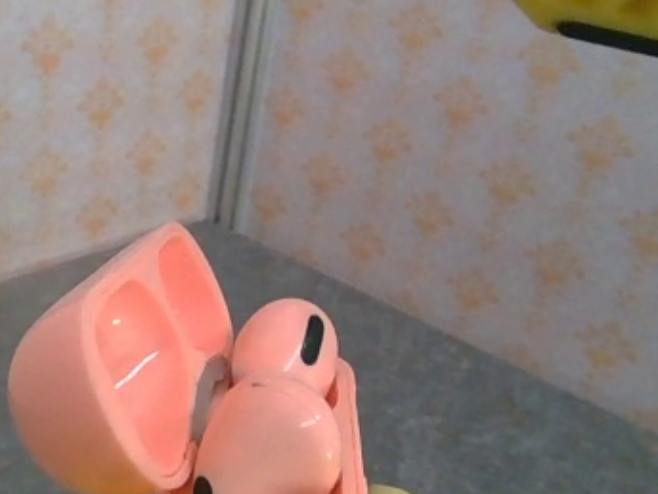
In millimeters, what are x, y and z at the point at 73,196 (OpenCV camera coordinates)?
(-271, -54, 776)

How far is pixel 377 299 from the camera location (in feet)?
2.772

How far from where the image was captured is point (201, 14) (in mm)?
842

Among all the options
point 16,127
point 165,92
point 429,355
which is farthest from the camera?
point 165,92

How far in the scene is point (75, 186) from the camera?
772 mm

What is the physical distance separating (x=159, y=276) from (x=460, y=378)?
663mm

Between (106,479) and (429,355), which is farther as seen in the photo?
(429,355)

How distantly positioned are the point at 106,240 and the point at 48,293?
139 mm

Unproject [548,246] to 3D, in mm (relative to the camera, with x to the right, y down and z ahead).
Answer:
(217, 0, 783)

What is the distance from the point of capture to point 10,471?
0.488 m

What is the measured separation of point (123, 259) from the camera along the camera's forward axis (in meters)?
0.087

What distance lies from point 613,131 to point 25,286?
575 millimetres

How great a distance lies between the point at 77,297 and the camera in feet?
0.240

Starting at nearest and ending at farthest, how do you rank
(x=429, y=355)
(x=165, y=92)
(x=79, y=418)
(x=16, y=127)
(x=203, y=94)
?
(x=79, y=418) → (x=16, y=127) → (x=429, y=355) → (x=165, y=92) → (x=203, y=94)

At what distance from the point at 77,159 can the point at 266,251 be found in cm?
25.1

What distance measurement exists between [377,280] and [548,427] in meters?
0.284

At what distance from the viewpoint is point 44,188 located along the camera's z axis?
739mm

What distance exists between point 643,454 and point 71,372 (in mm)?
699

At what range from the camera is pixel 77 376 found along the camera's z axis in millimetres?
64

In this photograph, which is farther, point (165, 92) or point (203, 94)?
point (203, 94)

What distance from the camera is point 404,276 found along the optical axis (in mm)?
880

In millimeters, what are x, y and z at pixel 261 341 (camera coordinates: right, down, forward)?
(-8, 11, 90)

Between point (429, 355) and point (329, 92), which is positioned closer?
point (429, 355)
